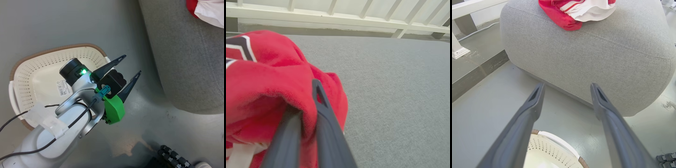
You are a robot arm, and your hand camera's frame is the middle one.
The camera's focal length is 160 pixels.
Question: Find the depth of the spot at pixel (429, 115). A rough figure will do. Use a full sentence.
Answer: The camera is separated from the spot at pixel (429, 115) by 306mm.

Question: Is the spot at pixel (363, 137) farther from the camera than the spot at pixel (389, 47), or is it the other way around? Use a full sentence.
Answer: Seen from the camera, of the spot at pixel (363, 137) and the spot at pixel (389, 47) the further one is the spot at pixel (389, 47).

Question: Which is closer to the camera if you compare the white railing at (290, 14) and the spot at pixel (421, 6)? Use a full sentence.
Answer: Checking the white railing at (290, 14) against the spot at pixel (421, 6), the one with less depth is the white railing at (290, 14).

